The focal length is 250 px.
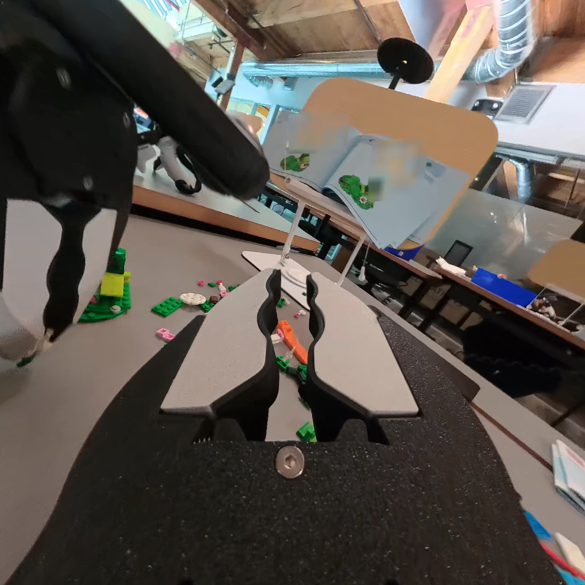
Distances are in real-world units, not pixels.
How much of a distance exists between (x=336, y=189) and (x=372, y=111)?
0.18 m

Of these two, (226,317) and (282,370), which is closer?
(226,317)

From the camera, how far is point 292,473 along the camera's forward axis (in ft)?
0.17

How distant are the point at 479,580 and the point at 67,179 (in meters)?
0.18

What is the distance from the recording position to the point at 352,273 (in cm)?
323.1

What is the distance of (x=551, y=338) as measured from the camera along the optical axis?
1221mm

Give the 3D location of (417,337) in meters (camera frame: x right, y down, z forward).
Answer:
(0.272, 0.098, 0.532)

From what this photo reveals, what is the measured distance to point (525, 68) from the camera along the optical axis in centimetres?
284.6

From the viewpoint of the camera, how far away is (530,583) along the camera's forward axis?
3.8 cm

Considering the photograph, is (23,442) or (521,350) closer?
(23,442)

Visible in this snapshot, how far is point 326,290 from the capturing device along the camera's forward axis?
0.356 feet

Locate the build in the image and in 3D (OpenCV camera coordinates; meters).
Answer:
(107,297), at (-0.166, 0.005, 0.221)

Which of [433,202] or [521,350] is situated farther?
[521,350]

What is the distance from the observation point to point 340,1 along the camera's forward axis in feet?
10.76

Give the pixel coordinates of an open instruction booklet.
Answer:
(395, 196)

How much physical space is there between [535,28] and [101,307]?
352.2 cm

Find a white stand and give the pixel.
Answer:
[272,262]

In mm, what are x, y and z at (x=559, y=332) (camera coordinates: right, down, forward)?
(1238, 187, 1136)

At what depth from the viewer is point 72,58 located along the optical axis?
0.316 ft

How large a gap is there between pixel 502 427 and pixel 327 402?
434 millimetres
